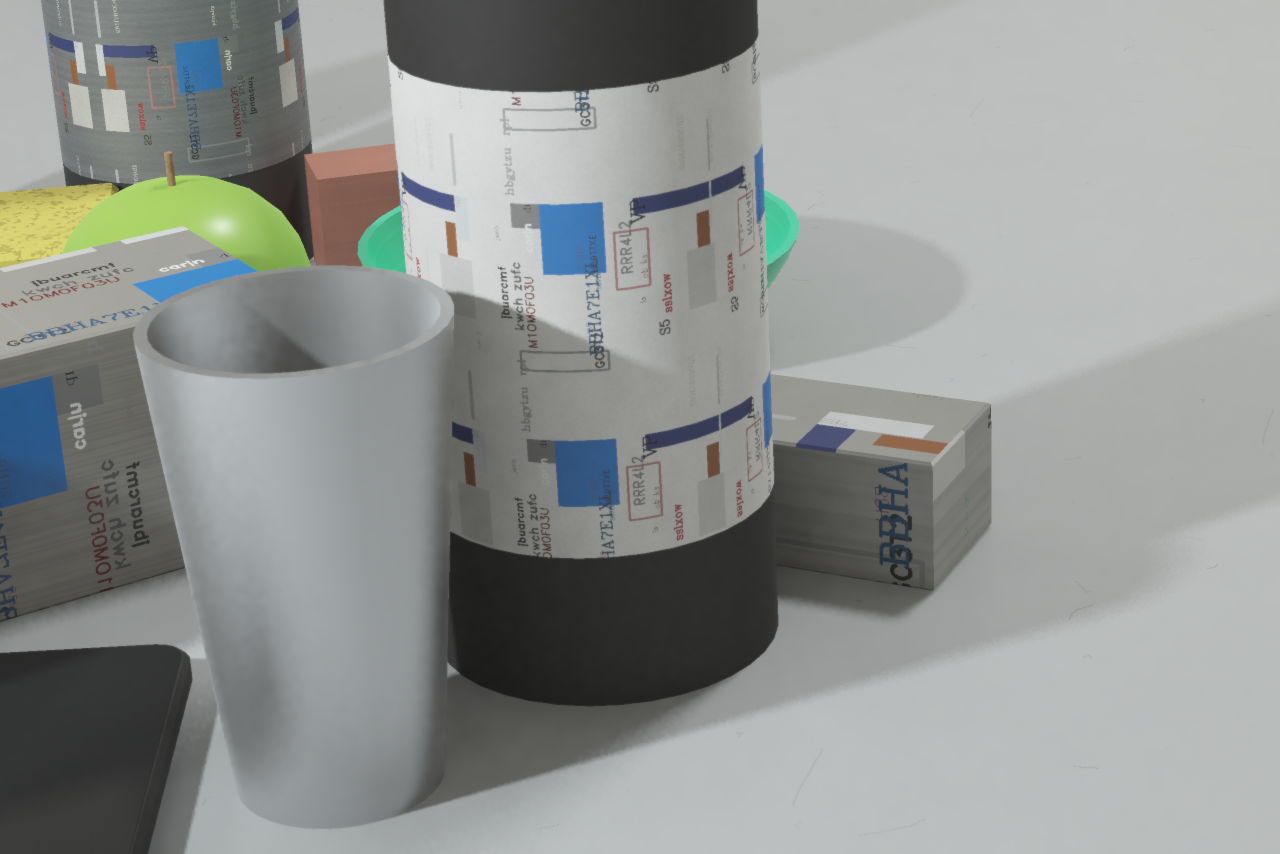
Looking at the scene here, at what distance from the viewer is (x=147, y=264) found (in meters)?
0.791

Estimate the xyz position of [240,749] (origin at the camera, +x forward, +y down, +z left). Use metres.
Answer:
(0.646, 0.073, 0.091)

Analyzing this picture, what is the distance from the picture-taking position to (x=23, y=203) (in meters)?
0.956

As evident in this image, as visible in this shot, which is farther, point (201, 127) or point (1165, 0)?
point (1165, 0)

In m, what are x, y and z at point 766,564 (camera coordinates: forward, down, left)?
(0.710, 0.034, -0.032)

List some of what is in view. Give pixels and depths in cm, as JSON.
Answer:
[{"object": "cup", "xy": [314, 526], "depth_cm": 60.9}]

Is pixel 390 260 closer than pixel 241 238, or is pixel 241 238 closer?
pixel 241 238

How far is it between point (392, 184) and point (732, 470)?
32.4 centimetres

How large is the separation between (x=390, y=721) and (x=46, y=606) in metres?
0.159

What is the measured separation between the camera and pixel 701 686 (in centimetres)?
69.9

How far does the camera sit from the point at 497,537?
68.3 centimetres

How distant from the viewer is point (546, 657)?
690 mm

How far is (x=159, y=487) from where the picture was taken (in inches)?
30.14

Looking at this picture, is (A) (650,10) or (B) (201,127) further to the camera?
(B) (201,127)

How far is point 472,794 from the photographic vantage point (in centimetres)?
65.7

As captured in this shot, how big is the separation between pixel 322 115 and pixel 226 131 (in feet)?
0.707

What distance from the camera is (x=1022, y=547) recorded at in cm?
76.4

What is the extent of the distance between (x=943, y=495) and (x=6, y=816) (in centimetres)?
25.2
